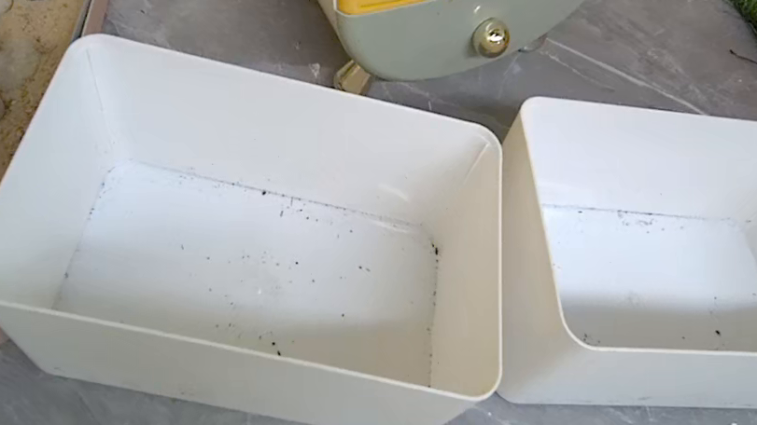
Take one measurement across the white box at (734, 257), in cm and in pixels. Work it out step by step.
True span ≈ 14.9 cm
Edges: (731, 405), (738, 120)
Span in the image = √((738 - 731)² + (405 - 120)²) = 285 px
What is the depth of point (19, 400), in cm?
29.6
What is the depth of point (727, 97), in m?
0.50
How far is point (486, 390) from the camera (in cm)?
24.8
